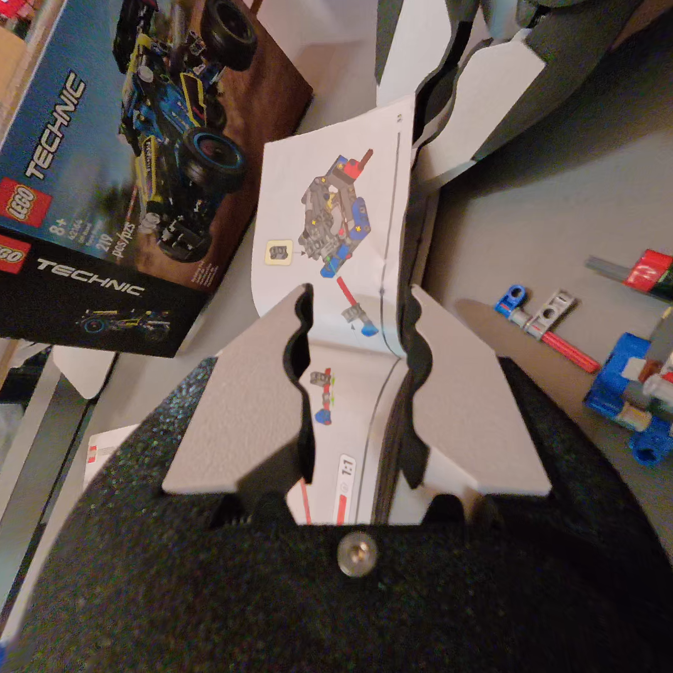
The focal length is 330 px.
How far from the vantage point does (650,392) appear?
94mm

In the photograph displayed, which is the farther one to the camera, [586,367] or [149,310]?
[149,310]

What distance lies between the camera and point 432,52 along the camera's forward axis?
5.09 inches

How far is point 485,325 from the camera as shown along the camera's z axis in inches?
6.32

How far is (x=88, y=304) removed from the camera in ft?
0.79

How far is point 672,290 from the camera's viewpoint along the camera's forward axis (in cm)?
10.9

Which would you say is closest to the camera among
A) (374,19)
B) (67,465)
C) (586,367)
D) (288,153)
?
(586,367)

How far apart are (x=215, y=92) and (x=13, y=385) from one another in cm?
72.9

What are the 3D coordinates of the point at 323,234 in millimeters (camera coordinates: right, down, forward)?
(-6, -56, 178)

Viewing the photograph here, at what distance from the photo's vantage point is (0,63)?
0.25 metres

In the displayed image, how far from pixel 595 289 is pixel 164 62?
265mm

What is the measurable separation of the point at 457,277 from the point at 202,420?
0.14m

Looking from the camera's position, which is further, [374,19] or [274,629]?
[374,19]

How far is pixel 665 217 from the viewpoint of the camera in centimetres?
12.6

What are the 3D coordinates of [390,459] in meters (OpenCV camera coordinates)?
(0.029, 0.062, 0.172)

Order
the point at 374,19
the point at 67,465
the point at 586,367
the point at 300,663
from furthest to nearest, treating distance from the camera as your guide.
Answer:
the point at 67,465 > the point at 374,19 > the point at 586,367 > the point at 300,663

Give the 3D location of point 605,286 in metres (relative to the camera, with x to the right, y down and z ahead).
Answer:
(0.116, -0.022, 0.134)

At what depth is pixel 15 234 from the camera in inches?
7.78

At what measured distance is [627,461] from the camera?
0.12 metres

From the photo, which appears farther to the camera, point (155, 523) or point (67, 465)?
point (67, 465)

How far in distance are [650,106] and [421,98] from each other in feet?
0.34

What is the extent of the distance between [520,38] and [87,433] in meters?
0.46

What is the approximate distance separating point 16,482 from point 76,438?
5.75 inches
